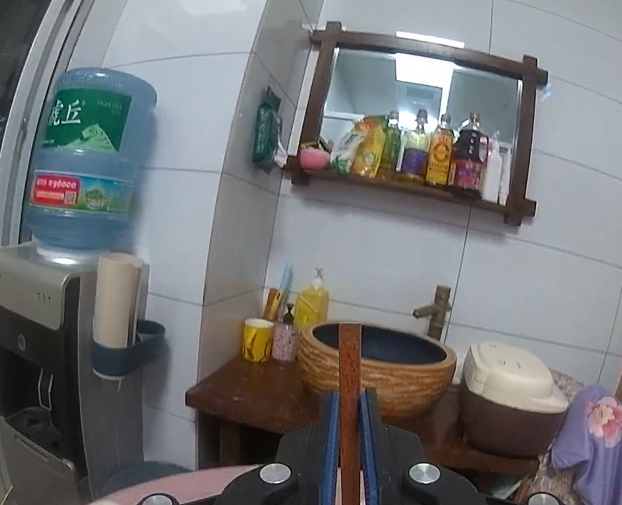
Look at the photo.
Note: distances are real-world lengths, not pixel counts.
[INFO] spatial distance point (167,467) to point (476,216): 44.8 inches
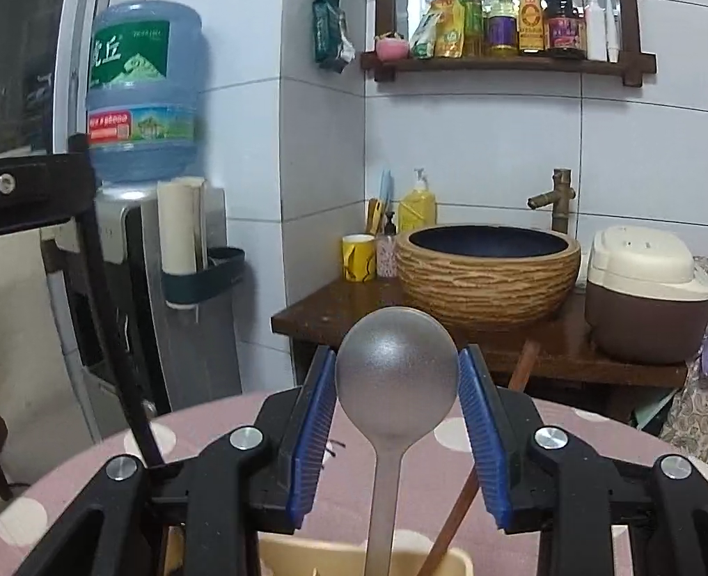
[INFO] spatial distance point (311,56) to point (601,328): 31.9 inches
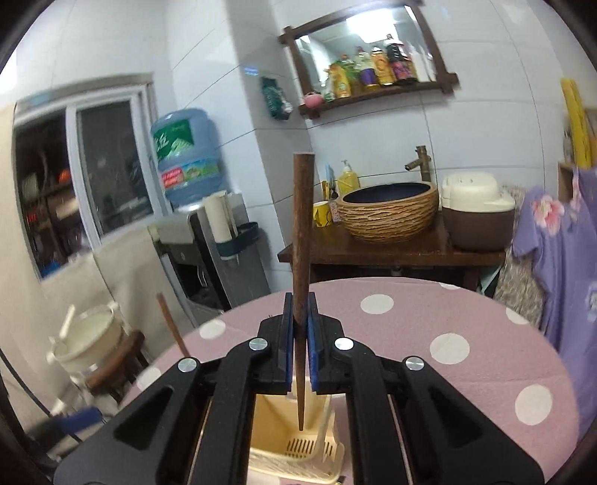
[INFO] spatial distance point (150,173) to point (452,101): 55.7 inches
